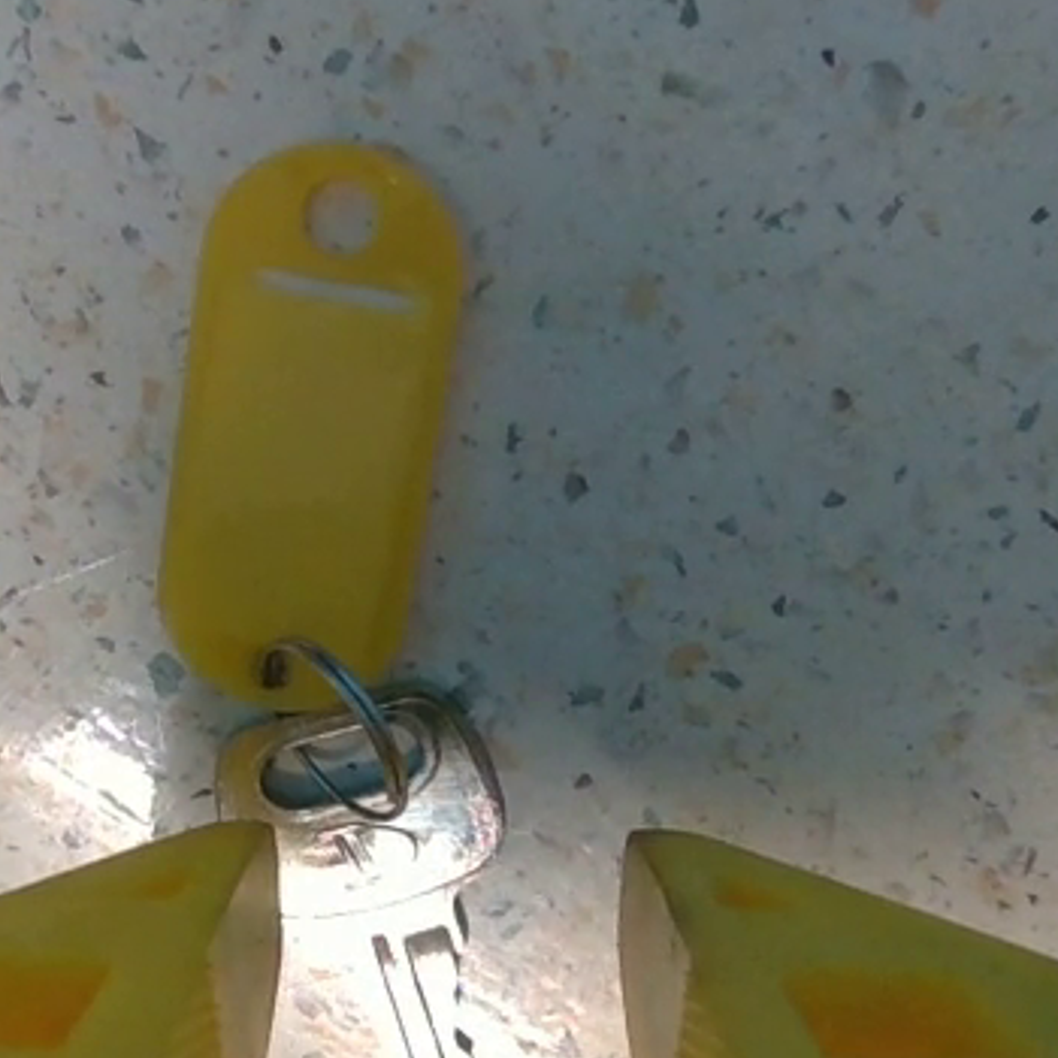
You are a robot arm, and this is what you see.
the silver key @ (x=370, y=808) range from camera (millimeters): 107
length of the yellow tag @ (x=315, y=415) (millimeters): 48
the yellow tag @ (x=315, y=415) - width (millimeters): 22
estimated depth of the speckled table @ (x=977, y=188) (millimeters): 95
